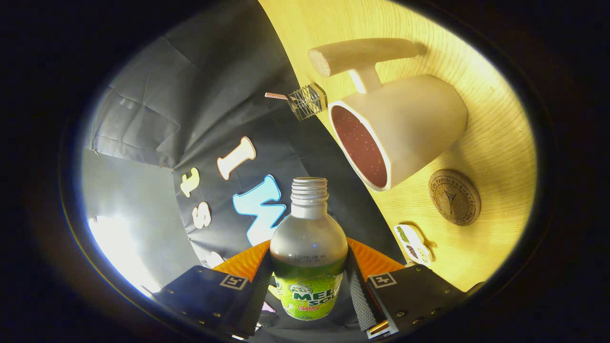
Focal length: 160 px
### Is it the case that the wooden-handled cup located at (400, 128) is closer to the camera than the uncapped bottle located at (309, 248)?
Yes

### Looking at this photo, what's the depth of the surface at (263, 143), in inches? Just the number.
30.6

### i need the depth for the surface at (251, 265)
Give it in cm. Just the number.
8.7

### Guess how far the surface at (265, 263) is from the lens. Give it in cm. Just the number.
9.9

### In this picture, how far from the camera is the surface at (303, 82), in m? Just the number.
0.460

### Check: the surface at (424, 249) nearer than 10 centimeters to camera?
No

